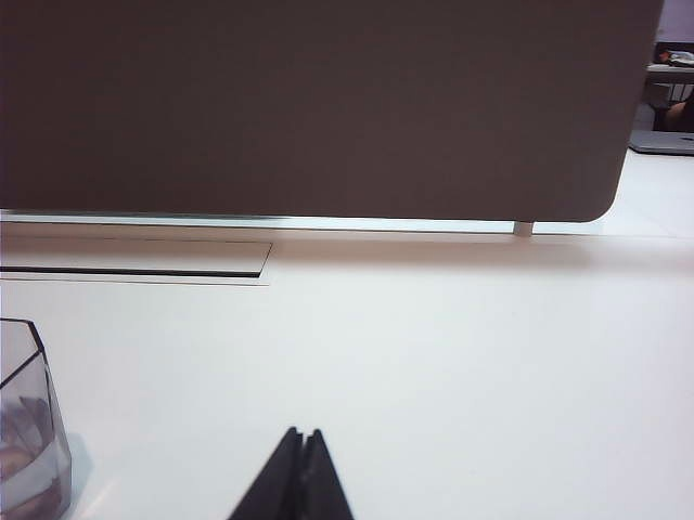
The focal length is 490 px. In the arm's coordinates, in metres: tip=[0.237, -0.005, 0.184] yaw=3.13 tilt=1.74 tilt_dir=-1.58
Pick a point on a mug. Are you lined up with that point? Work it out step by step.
Mug: at (31, 428)
Spot straight below the gripper: below the picture
Error right in the picture ≈ -0.141 m
Error up in the picture ≈ 0.107 m
Picture right, in the arm's axes = (cos(yaw), sin(yaw)) = (cos(3.13), sin(3.13)) = (-1.000, 0.012)
Picture up, in the arm's axes = (-sin(yaw), cos(yaw)) = (-0.012, -1.000)
Move = error right * picture right + error up * picture up = -0.141 * (-1.000, 0.012) + 0.107 * (-0.012, -1.000) = (0.140, -0.109) m
Goal = tip + move = (0.237, -0.005) + (0.140, -0.109) = (0.377, -0.114) m
Distance to move = sqrt(0.140^2 + (-0.109)^2) = 0.177 m
Lined up (within 0.02 m)? 0.177 >= 0.02, so no
